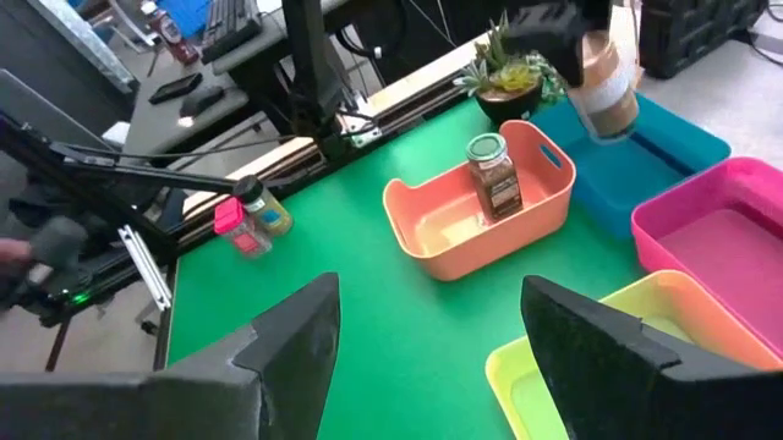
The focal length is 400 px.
Question: Distance of the salmon tray seen at <427, 238> from the gripper fingertips? (Unit: cm) No need to be exact.
Answer: approximately 43 centimeters

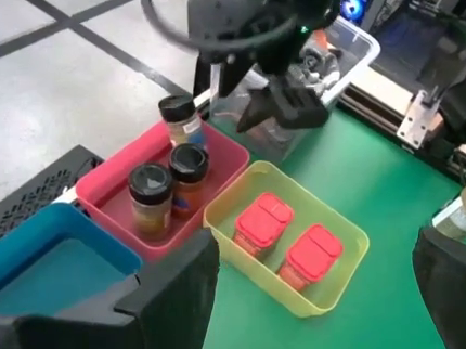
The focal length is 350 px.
Question: Distance of the teal tray seen at <41, 262> from the gripper fingertips? (Unit: cm) No need to be exact.
Answer: approximately 40 centimeters

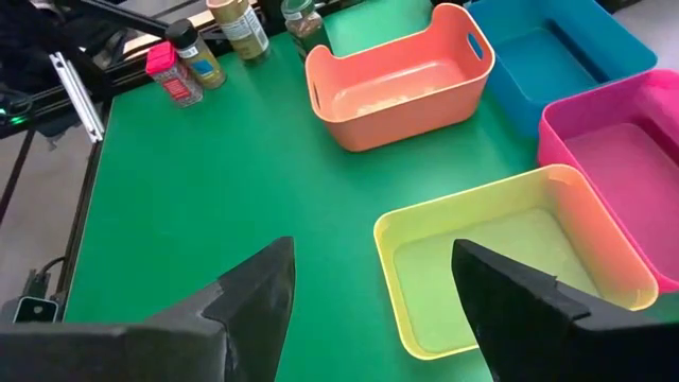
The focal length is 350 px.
Question: Distance of the pink tub seen at <626, 159> from the gripper fingertips? (Unit: cm) No need to be exact.
Answer: approximately 38 centimeters

